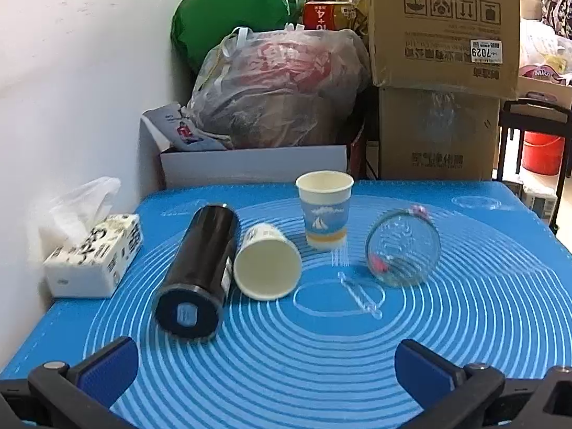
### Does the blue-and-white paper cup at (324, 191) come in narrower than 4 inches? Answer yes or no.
Yes

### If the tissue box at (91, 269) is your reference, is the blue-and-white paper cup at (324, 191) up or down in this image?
Up

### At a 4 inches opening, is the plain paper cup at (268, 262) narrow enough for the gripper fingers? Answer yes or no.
Yes

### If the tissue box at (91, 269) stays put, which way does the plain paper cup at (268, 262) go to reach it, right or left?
Left

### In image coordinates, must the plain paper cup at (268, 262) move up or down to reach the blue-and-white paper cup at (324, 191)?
Up

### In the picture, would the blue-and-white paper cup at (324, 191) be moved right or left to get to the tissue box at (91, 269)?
Left

